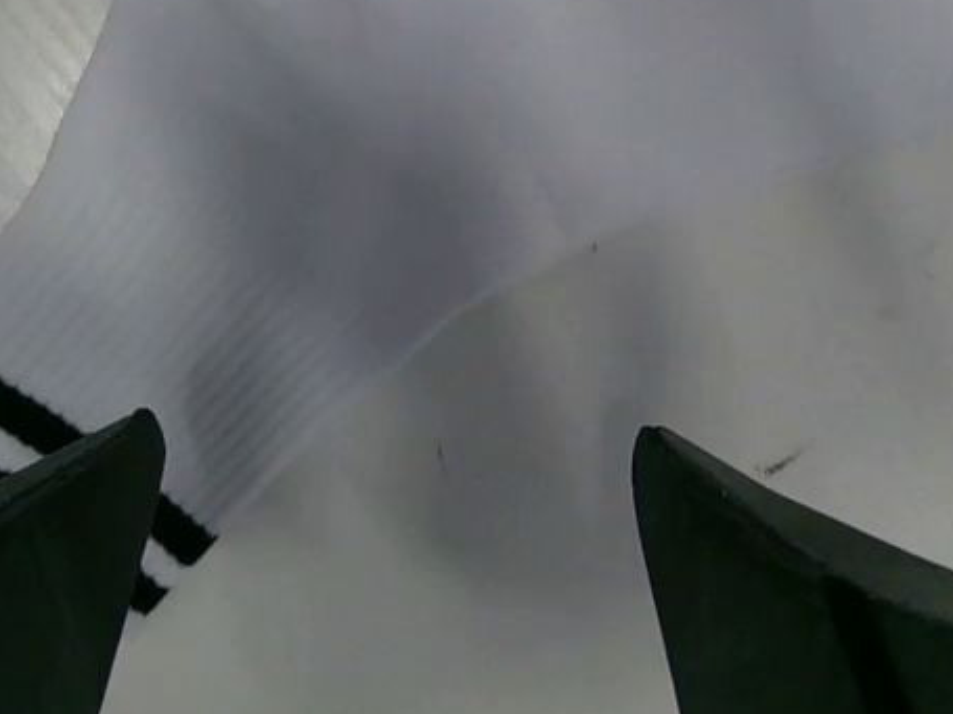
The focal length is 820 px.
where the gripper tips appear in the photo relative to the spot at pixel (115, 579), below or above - above
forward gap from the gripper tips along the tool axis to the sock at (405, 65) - 5 centimeters
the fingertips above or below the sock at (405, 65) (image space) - below
